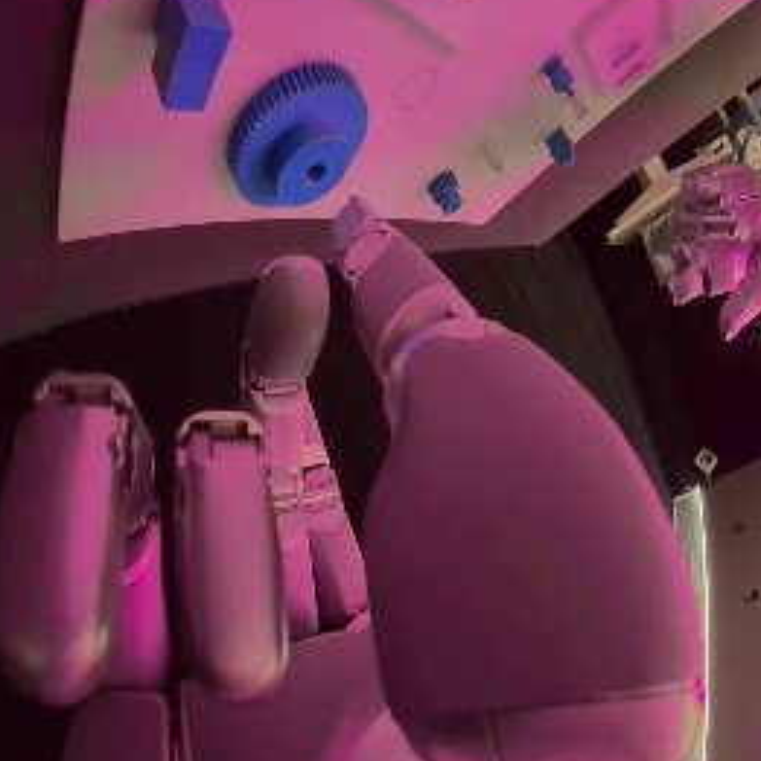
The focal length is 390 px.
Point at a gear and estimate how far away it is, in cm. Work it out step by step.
Location: (298, 135)
Edges: (241, 194), (354, 81)
Apparent size = sqrt((354 - 241)^2 + (194 - 81)^2) = 160 px
True size: about 5.8 cm
Distance = focal length * true size / apparent size = 390 * 5.8 / 160 = 14.1 cm
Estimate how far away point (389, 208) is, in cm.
26.4
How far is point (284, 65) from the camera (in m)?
0.119
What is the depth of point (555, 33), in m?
0.166
